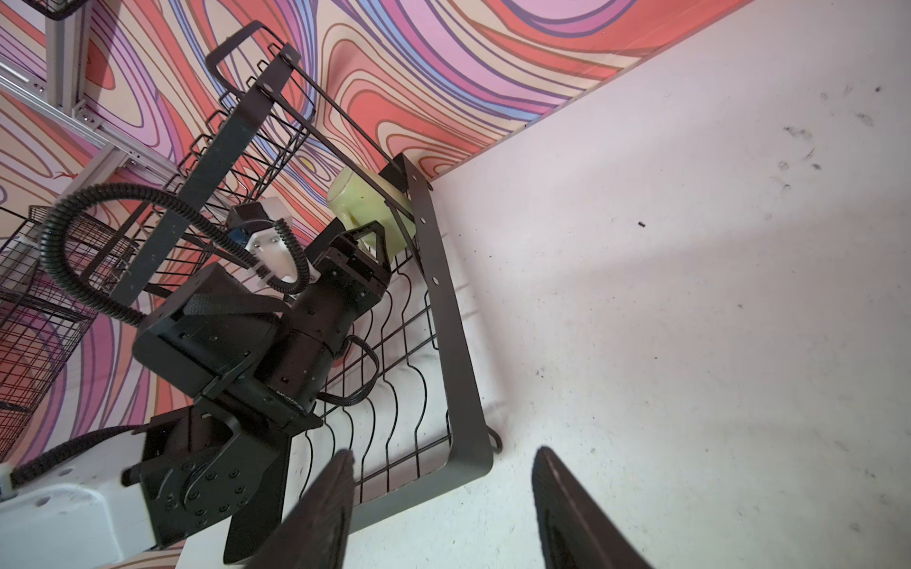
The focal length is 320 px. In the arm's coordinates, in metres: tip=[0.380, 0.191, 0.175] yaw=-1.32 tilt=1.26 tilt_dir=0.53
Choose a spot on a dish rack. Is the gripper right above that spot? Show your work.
Dish rack: at (419, 437)
Where the gripper would land: (607, 513)
Error right in the image ≈ -0.135 m
Error up in the image ≈ 0.059 m
Image right, in the arm's axes = (cos(yaw), sin(yaw)) = (cos(-1.32), sin(-1.32)) = (0.248, -0.969)
Image up, in the arm's axes = (-sin(yaw), cos(yaw)) = (0.969, 0.248)
Move = error right * image right + error up * image up = -0.135 * (0.248, -0.969) + 0.059 * (0.969, 0.248) = (0.024, 0.145) m
New position = tip + move = (0.380, 0.191) + (0.024, 0.145) = (0.404, 0.336) m
Length of the move = sqrt(0.024^2 + 0.145^2) = 0.147 m
Lined up (within 0.02 m)? 0.147 >= 0.02, so no
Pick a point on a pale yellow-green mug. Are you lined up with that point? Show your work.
Pale yellow-green mug: at (356, 202)
Where the gripper would land: (607, 513)
Error right in the image ≈ -0.155 m
Error up in the image ≈ 0.292 m
Image right, in the arm's axes = (cos(yaw), sin(yaw)) = (cos(-1.32), sin(-1.32)) = (0.248, -0.969)
Image up, in the arm's axes = (-sin(yaw), cos(yaw)) = (0.969, 0.248)
Move = error right * image right + error up * image up = -0.155 * (0.248, -0.969) + 0.292 * (0.969, 0.248) = (0.245, 0.223) m
New position = tip + move = (0.380, 0.191) + (0.245, 0.223) = (0.625, 0.414) m
Length of the move = sqrt(0.245^2 + 0.223^2) = 0.331 m
Lined up (within 0.02 m)? 0.331 >= 0.02, so no
